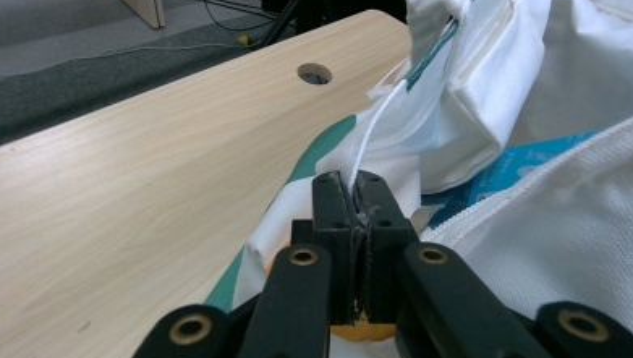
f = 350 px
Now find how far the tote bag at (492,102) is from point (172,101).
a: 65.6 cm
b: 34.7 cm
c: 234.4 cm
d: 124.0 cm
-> b: 34.7 cm
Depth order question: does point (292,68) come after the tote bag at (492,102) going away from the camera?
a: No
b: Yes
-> b: Yes
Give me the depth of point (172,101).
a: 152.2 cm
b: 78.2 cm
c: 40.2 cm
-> c: 40.2 cm
